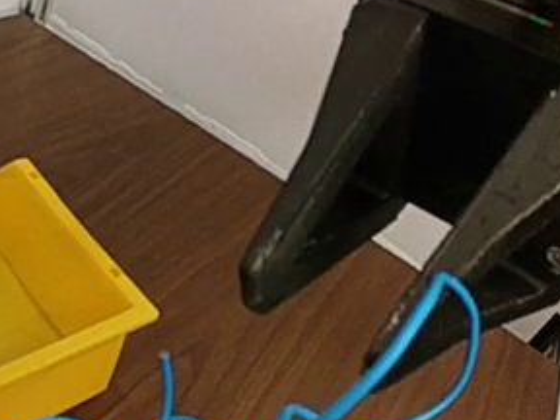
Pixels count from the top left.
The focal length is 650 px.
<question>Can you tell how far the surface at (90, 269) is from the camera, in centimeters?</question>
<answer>Somewhere near 35.3 centimeters.</answer>
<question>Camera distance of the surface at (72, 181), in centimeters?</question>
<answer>51.3 centimeters from the camera.</answer>
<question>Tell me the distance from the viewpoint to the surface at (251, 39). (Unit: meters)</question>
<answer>Around 0.667 meters.</answer>
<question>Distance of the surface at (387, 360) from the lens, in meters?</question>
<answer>Maybe 0.117 meters.</answer>
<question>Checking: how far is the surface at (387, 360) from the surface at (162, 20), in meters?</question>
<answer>~0.647 meters</answer>
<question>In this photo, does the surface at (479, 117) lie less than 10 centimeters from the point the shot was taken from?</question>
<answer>No.</answer>
